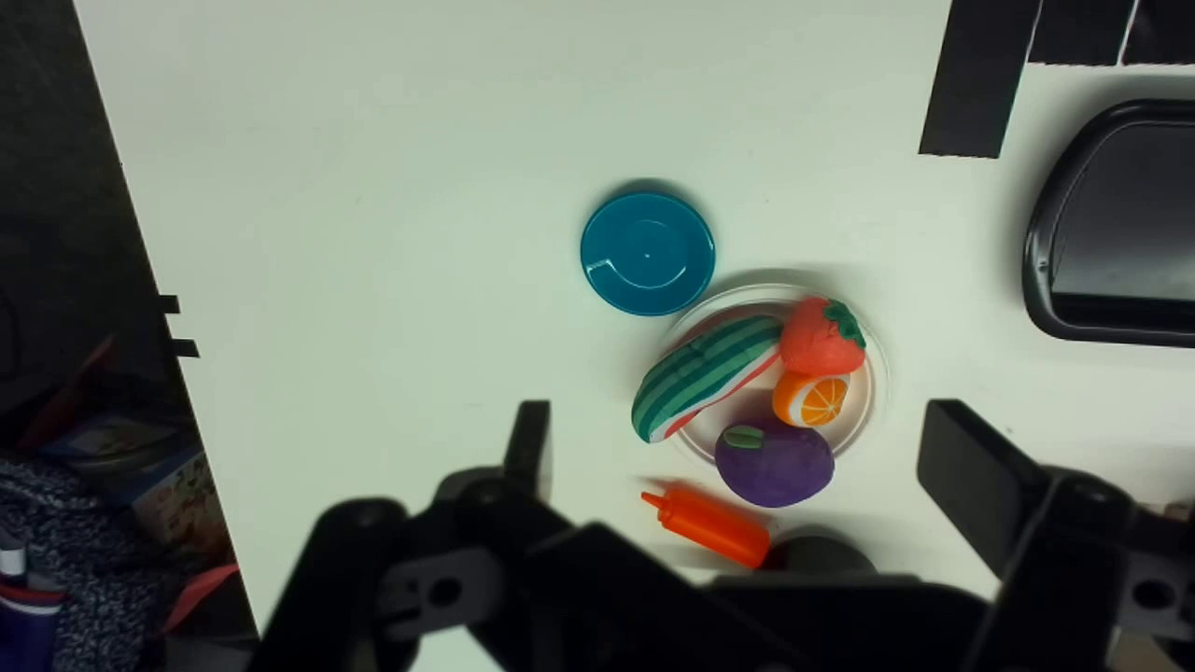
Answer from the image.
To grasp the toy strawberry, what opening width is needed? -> ~2.1 inches.
